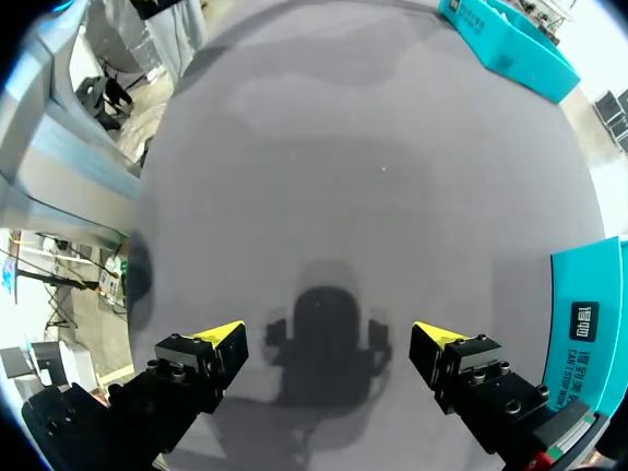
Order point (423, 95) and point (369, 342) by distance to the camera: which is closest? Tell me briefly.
point (369, 342)
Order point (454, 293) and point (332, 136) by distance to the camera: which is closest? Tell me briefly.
point (454, 293)
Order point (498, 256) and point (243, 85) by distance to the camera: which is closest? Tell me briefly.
point (498, 256)
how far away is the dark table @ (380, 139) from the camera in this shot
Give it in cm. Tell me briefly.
Roughly 26.3 cm from the viewpoint.
